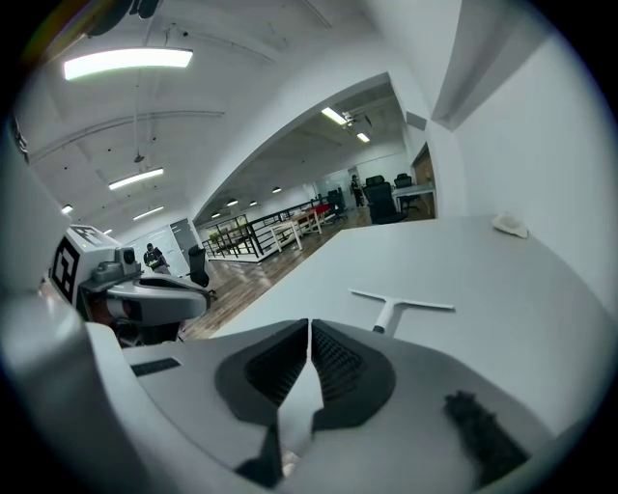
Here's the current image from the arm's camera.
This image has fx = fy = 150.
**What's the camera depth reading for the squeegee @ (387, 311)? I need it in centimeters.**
25

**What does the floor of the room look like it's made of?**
Wood or wood-look planks

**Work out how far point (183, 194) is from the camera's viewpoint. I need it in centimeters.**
456

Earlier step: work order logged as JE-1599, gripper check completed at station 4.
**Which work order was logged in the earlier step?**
JE-1599

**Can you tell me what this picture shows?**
A wide-angle view past a dark gripper shows a white table with a T-shaped white tool on it, in a large office-like room.

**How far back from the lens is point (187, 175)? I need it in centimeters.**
370

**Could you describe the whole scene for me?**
A gripper with dark, textured fingers is held over a white table where a T-shaped white tool and a small pale object are lying. Behind it is a bright room with white walls, long ceiling lights, black office chairs, tables and a dark railing. A person stands in the background on the left, near some robotic-looking equipment.

